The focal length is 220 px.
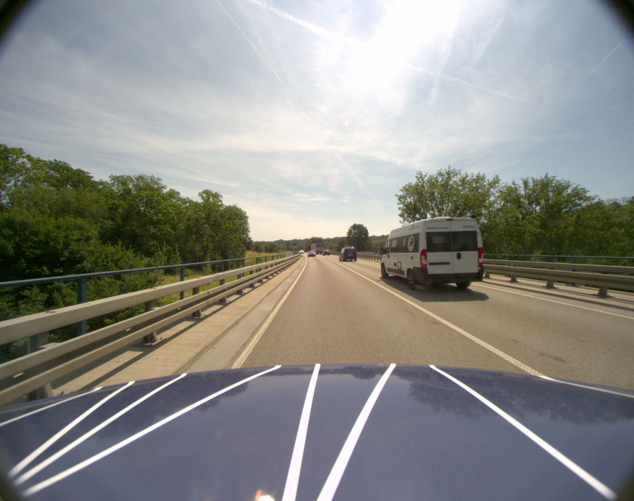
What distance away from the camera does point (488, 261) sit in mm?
5679

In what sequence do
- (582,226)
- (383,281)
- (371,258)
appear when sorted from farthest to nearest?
1. (582,226)
2. (371,258)
3. (383,281)

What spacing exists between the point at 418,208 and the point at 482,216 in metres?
36.7

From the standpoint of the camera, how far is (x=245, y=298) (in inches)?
294

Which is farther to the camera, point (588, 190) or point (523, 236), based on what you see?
point (588, 190)

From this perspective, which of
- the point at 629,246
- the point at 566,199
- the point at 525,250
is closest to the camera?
the point at 525,250

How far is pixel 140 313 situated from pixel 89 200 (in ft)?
168

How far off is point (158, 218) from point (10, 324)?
1761 inches

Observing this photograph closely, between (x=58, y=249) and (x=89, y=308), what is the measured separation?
7.62m

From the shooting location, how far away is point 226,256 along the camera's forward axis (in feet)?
203

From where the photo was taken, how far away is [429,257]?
644 centimetres

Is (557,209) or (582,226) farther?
(582,226)

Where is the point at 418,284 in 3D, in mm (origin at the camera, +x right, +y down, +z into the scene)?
(3335, 1049, 7385)

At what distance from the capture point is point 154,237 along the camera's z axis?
4655cm

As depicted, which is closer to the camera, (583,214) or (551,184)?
(551,184)

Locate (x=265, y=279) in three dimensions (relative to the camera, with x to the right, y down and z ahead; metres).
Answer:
(-2.29, 1.15, 9.56)

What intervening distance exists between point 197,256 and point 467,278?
62853mm

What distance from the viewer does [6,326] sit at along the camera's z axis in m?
15.7

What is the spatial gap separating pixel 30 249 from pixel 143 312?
23719mm

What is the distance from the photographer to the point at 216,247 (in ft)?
200

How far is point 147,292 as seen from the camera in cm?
1887

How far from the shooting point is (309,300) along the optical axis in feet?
24.7

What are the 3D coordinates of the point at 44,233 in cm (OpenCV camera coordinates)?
(-2267, -159, 1844)
